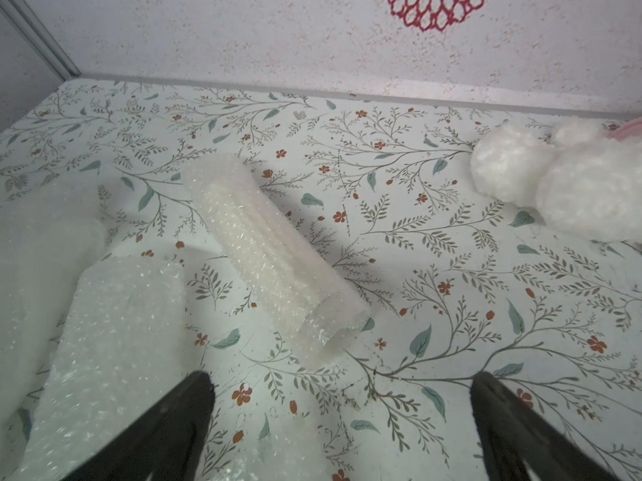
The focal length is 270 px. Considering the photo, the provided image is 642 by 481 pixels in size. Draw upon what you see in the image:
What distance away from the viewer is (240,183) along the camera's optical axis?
0.977ft

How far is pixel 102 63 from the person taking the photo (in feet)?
1.975

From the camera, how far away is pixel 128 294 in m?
0.247

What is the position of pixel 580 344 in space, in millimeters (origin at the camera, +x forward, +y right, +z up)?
(233, 242, -90)

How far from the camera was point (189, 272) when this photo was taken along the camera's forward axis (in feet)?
1.065

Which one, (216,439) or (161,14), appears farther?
(161,14)

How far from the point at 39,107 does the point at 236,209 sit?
0.548 m

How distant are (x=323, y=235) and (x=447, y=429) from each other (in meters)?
0.213

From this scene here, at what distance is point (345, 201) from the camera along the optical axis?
1.140 ft

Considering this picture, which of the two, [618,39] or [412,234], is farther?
[618,39]

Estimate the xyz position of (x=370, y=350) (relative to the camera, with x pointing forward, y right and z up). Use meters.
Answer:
(0.256, 0.049, -0.098)

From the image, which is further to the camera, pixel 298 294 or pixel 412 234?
pixel 412 234

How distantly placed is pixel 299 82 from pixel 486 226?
0.411m

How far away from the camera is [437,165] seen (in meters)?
0.360

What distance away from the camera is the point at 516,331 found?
0.246 meters

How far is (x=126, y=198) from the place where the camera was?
39.5 cm

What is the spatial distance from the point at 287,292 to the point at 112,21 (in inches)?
24.35

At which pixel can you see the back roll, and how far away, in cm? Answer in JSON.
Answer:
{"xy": [267, 267], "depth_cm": 24.2}
